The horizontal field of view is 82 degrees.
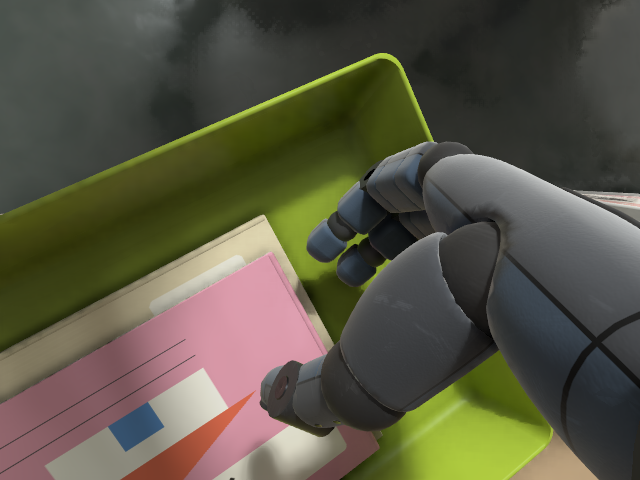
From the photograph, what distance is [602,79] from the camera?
0.42 meters

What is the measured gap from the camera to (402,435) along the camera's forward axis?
8.85 inches

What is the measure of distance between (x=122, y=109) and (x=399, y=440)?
0.991 ft

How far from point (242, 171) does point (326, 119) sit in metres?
0.05

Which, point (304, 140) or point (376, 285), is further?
point (304, 140)

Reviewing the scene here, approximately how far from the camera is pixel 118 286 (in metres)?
0.18

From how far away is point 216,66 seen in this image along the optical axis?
0.30m

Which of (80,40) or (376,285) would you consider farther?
(80,40)

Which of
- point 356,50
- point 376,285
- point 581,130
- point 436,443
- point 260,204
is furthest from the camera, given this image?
point 581,130

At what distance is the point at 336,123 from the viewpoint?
20.3 centimetres

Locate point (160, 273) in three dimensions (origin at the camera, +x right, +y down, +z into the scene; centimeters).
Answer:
(-7.6, 1.6, 17.6)

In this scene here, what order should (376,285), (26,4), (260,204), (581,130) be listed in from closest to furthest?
(376,285), (260,204), (26,4), (581,130)

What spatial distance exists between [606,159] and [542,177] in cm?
9.7

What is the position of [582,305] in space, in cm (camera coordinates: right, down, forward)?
(3.5, 0.9, 4.9)

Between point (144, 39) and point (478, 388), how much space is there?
0.34 metres

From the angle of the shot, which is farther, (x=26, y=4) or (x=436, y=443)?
(x=26, y=4)

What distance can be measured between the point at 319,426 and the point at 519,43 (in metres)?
0.43

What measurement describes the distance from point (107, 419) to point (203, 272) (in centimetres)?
7.8

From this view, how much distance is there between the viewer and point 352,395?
3.25 inches

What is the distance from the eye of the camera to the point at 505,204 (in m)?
0.07

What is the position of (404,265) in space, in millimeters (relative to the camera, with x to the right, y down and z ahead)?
(18, 5, 76)

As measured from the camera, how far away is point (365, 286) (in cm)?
21.4

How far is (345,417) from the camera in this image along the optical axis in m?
0.09
